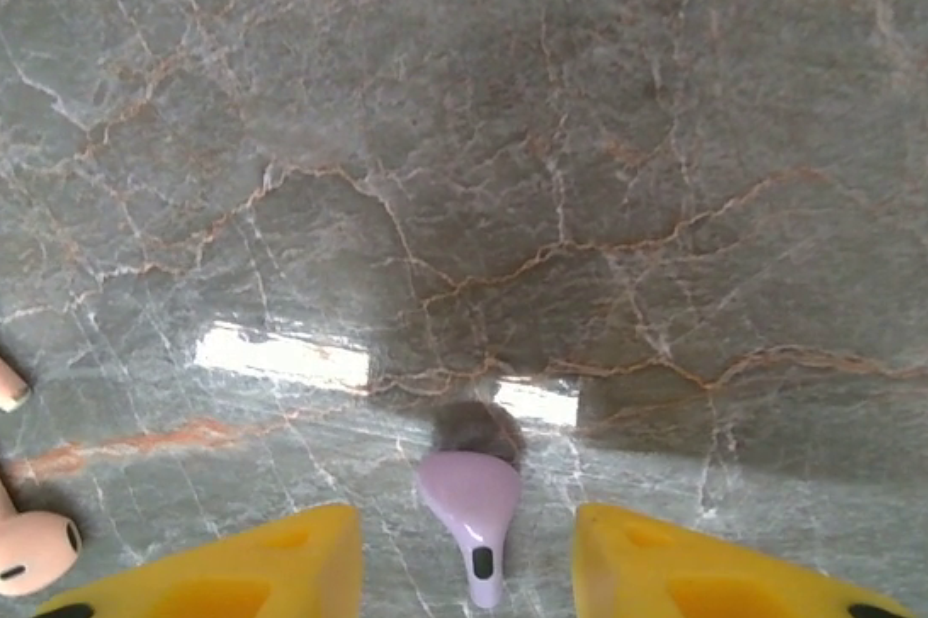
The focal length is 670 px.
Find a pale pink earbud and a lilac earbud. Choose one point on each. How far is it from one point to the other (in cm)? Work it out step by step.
Pale pink earbud: at (28, 550), depth ~ 12.5 cm
Lilac earbud: at (469, 491), depth ~ 10.2 cm
Difference across the image ~ 8.6 cm
Depth difference = 12.5 - 10.2 = 2.3 cm
Distance = sqrt(difference across the image**2 + depth difference**2) = sqrt(8.6**2 + 2.3**2) = 8.9 cm
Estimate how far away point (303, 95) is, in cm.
9.5
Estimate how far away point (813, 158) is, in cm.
8.6
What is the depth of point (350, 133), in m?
0.10
